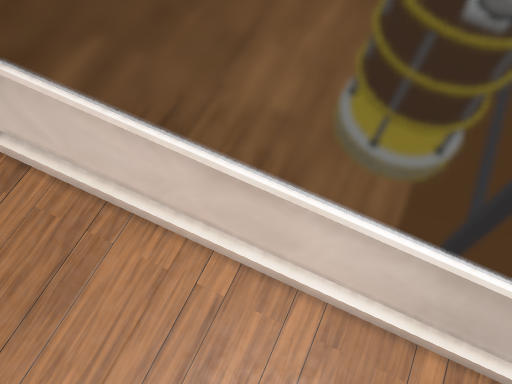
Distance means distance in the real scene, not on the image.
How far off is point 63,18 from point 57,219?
107.4cm

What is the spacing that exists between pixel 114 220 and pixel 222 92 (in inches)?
43.50

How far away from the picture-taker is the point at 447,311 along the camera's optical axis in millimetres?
1732

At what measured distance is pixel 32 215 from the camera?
2047mm

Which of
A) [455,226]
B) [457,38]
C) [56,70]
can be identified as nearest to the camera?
[457,38]

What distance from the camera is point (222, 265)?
6.623 ft

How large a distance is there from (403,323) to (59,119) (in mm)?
1533

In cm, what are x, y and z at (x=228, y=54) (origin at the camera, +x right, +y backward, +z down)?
(-6.0, -105.8, -30.1)

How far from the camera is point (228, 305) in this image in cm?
193.8

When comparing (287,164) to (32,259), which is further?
(32,259)

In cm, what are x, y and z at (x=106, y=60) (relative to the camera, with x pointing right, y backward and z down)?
(-39.3, -126.7, -34.5)

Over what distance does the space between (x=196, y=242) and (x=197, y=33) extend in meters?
1.163

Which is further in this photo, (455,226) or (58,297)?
(58,297)

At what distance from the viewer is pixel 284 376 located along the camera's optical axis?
182.5 centimetres

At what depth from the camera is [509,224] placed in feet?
3.662

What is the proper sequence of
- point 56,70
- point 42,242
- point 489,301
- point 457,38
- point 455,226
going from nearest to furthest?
point 457,38, point 455,226, point 56,70, point 489,301, point 42,242

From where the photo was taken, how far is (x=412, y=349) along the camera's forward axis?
192.2cm

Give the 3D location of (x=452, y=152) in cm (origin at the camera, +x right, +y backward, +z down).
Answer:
(41.2, -101.1, -8.3)

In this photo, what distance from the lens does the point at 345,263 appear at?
1.767m

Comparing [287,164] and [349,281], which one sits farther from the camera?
[349,281]

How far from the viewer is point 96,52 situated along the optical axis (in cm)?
125.7

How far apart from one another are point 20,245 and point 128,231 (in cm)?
43.2

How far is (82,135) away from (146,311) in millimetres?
724
